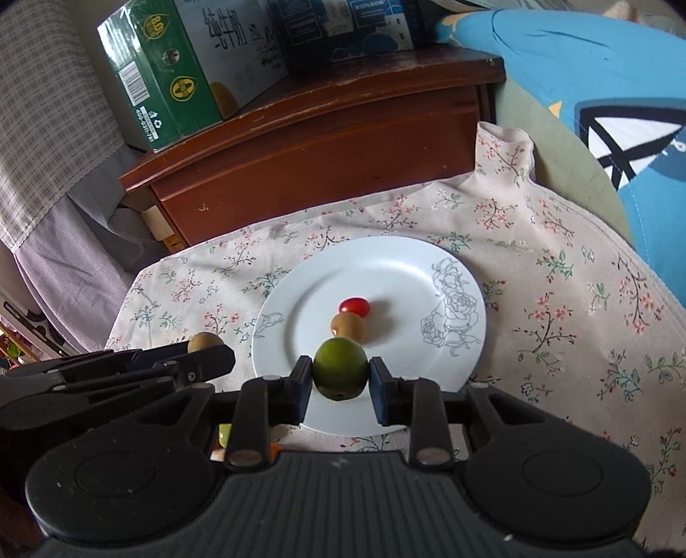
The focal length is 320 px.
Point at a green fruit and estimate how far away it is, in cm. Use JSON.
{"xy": [339, 367], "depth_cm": 13.3}
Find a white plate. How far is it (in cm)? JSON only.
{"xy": [427, 316], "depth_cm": 26.2}
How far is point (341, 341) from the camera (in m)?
0.141
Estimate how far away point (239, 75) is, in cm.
32.7
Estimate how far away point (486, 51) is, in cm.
26.6
